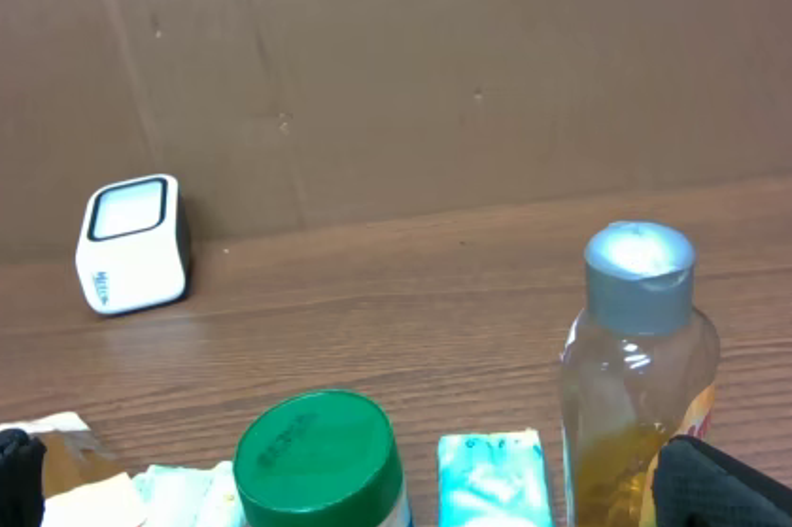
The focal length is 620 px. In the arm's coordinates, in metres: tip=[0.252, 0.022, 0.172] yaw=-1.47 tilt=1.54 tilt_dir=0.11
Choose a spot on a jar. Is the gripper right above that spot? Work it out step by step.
Jar: pixel (318, 475)
Going straight down, the gripper lands: below the picture
Offset right in the picture ≈ -0.036 m
Offset up in the picture ≈ 0.096 m
Picture right, in the arm's axes = (cos(yaw), sin(yaw)) = (cos(-1.47), sin(-1.47)) = (0.101, -0.995)
Picture up, in the arm's axes = (-sin(yaw), cos(yaw)) = (0.995, 0.101)
Move = offset right × picture right + offset up × picture up = -0.036 × (0.101, -0.995) + 0.096 × (0.995, 0.101) = (0.092, 0.046) m
Target = tip + move = (0.252, 0.022) + (0.092, 0.046) = (0.344, 0.068) m
Distance to move = √(0.092² + 0.046²) = 0.103 m
Lined up (within 0.02 m)? 0.103 ≥ 0.02, so no
